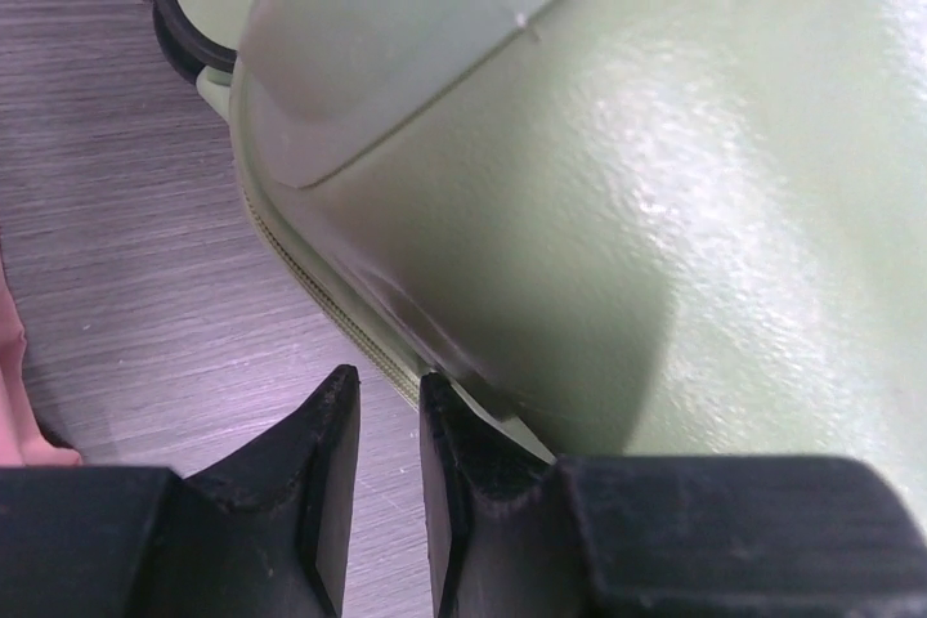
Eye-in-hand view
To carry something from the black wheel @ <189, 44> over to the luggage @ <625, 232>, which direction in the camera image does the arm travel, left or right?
Right
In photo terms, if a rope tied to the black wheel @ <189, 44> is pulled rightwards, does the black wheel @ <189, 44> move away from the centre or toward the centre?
Toward the centre
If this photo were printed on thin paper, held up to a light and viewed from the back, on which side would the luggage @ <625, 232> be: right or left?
Left
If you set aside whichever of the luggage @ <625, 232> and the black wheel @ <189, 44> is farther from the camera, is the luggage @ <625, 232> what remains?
Yes
